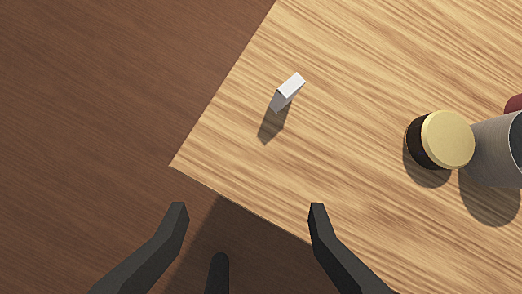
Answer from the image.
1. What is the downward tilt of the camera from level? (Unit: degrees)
77
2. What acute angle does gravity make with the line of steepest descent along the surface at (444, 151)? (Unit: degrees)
90
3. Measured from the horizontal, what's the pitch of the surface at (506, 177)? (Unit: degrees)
88
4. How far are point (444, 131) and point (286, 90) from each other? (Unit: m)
0.23
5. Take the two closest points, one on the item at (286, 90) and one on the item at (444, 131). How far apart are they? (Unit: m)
0.18
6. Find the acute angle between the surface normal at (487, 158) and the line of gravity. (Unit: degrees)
88
